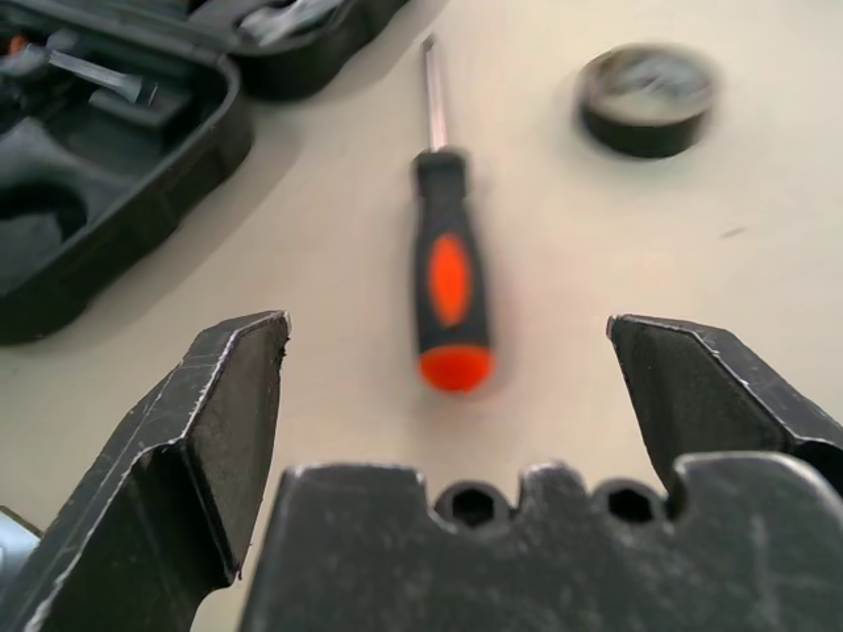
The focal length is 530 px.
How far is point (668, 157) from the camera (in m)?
0.207
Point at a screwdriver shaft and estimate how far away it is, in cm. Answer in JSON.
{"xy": [431, 62], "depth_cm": 24.9}
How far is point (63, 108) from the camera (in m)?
0.242
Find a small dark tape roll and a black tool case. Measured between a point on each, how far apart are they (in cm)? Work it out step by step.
Small dark tape roll: pixel (646, 92), depth ≈ 21.6 cm
Black tool case: pixel (103, 171), depth ≈ 20.4 cm
Difference across the image ≈ 22.1 cm
Depth difference = 21.6 − 20.4 = 1.2 cm
Straight-line distance = √(difference across the image² + depth difference²) = √(22.1² + 1.2²) = 22.1 cm
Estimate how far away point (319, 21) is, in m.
0.241
